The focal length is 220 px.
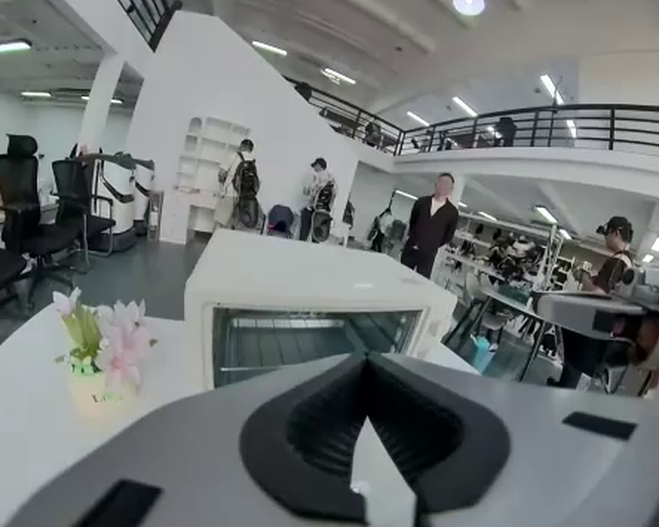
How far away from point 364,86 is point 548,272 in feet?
27.536

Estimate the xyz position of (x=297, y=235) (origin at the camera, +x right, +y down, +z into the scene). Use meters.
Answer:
(-0.557, -0.485, 3.867)

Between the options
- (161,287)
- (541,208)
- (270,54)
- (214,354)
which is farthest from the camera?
(270,54)

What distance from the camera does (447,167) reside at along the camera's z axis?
153.95 inches

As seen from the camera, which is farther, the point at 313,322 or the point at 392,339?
the point at 313,322

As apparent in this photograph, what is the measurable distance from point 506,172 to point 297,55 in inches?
288.23

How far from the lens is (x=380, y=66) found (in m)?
5.460

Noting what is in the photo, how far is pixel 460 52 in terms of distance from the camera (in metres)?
3.487

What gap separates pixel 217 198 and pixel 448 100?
6.978 meters

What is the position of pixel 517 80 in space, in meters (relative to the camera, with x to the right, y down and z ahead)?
(4.350, -4.360, 3.179)

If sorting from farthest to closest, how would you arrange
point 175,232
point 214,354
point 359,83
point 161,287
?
point 359,83 > point 175,232 > point 161,287 > point 214,354

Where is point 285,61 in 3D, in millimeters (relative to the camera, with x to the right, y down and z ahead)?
(-1714, -6758, 5919)

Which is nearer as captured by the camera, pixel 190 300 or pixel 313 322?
pixel 190 300

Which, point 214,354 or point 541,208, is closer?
point 214,354

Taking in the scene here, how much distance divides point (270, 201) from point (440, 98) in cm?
618.0

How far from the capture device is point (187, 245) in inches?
118.28

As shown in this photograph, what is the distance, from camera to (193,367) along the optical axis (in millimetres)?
236

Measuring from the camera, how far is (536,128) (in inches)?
90.96

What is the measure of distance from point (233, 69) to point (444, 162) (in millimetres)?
4222

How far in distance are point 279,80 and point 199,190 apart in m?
2.168

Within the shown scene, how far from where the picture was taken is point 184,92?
254.0 cm

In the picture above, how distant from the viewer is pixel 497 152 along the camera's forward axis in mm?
2787

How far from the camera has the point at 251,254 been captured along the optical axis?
338mm
